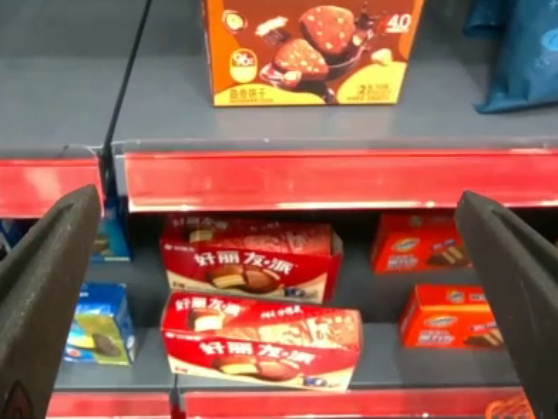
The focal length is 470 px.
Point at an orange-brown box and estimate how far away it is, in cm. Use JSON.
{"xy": [309, 19], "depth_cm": 29.3}
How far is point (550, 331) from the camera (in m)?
0.08
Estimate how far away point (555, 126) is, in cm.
31.9
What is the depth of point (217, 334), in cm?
54.7
